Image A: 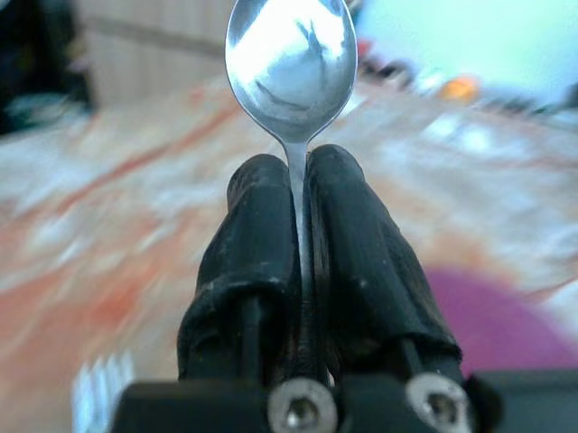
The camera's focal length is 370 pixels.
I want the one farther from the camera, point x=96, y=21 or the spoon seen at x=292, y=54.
Point x=96, y=21.
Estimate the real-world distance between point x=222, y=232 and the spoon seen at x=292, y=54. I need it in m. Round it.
0.06 m.
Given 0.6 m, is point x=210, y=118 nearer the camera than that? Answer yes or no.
Yes.
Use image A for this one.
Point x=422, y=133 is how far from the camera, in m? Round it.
0.54 m.
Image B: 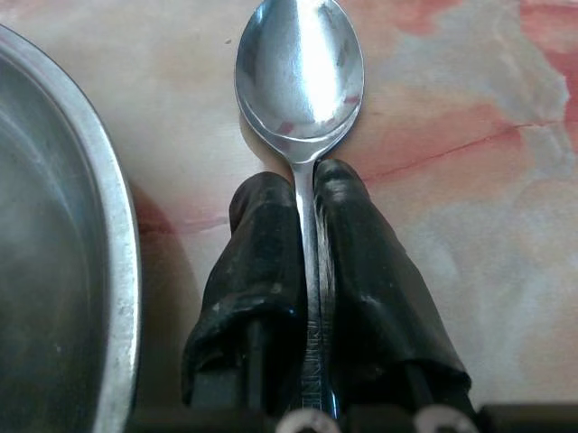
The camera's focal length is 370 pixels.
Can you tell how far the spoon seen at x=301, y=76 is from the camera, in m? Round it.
0.11 m.
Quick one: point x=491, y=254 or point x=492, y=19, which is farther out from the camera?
Point x=492, y=19.
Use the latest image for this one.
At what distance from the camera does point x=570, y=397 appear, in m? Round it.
0.08 m.
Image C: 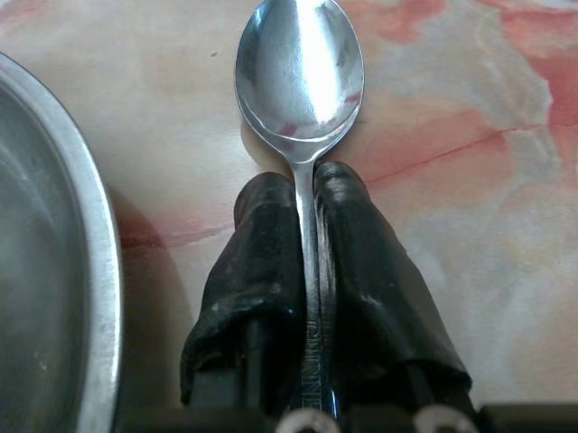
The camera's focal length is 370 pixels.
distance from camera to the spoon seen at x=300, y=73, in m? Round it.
0.11 m.
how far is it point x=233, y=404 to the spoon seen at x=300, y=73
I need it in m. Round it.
0.09 m.
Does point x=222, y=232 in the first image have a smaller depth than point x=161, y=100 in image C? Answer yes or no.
Yes.
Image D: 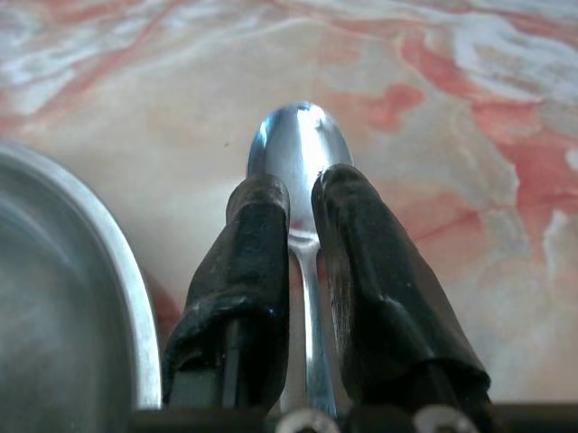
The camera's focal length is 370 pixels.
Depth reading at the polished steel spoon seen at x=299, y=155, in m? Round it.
0.15 m.
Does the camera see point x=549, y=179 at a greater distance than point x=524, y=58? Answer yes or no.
No.
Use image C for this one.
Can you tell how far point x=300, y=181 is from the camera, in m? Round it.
0.10 m.
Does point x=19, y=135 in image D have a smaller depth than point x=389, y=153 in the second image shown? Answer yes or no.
No.
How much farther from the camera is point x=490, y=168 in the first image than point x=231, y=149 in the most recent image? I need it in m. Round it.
0.30 m.
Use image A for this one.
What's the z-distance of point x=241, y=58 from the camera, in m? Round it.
0.11 m.
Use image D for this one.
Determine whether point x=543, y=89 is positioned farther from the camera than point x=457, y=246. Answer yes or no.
Yes.
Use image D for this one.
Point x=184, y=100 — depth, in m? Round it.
0.17 m.
